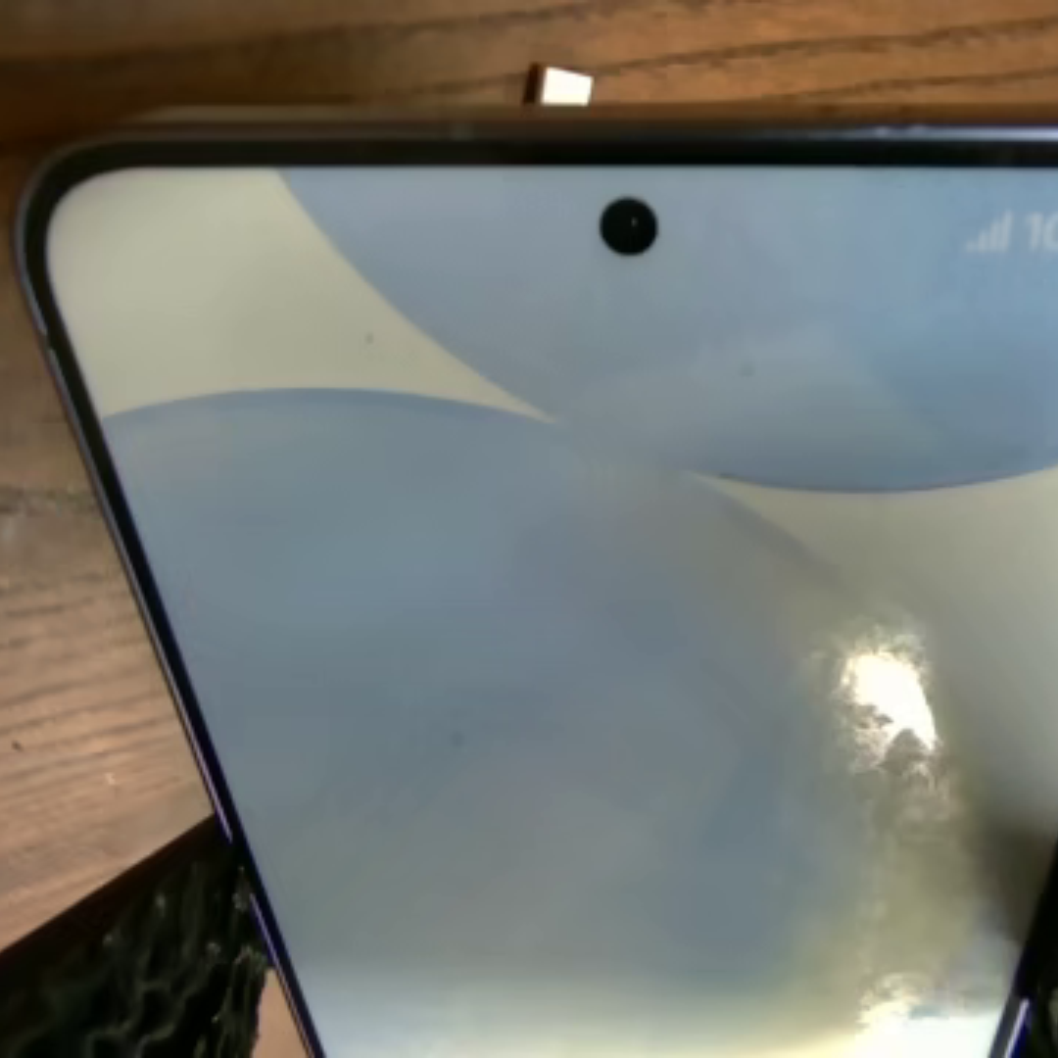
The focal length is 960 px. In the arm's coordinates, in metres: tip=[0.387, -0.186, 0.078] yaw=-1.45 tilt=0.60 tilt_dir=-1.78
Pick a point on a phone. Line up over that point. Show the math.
Phone: at (650, 436)
Going straight down, the gripper lands at: (660, 868)
Error right in the picture ≈ -0.001 m
Error up in the picture ≈ 0.050 m
Picture right, in the arm's axes = (cos(yaw), sin(yaw)) = (cos(-1.45), sin(-1.45)) = (0.121, -0.993)
Picture up, in the arm's axes = (-sin(yaw), cos(yaw)) = (0.993, 0.121)
Move = error right × picture right + error up × picture up = -0.001 × (0.121, -0.993) + 0.050 × (0.993, 0.121) = (0.050, 0.007) m
New position = tip + move = (0.387, -0.186) + (0.050, 0.007) = (0.437, -0.179) m
Distance to move = √(0.050² + 0.007²) = 0.050 m
Lined up before moving (within 0.02 m)? 0.050 ≥ 0.02, so no
